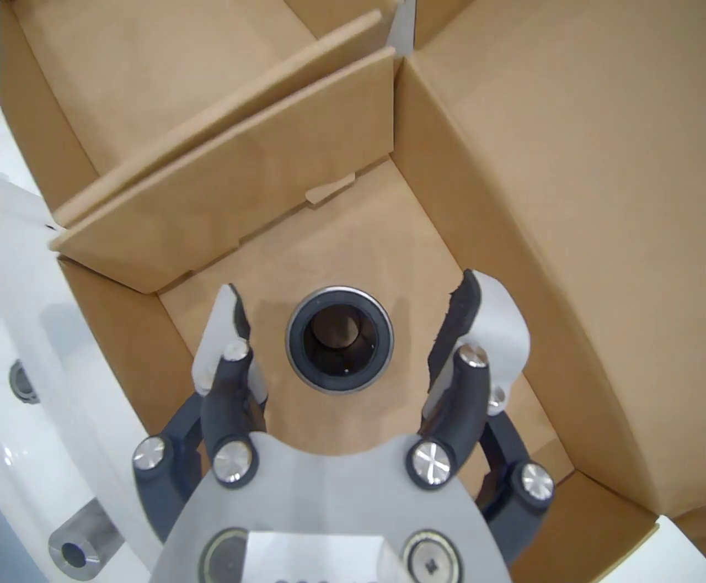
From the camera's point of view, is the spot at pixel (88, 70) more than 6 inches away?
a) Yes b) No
a
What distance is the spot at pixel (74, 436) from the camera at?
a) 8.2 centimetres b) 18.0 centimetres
b
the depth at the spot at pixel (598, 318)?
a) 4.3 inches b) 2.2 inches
a
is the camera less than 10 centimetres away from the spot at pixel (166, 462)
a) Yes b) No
a
